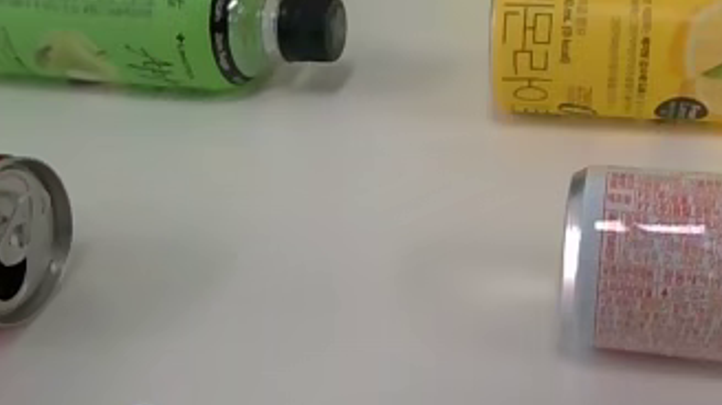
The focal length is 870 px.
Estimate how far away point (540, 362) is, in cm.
25.7
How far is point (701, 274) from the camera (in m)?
0.226
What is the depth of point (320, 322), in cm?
27.2
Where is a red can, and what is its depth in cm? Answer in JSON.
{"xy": [3, 238], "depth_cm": 26.1}
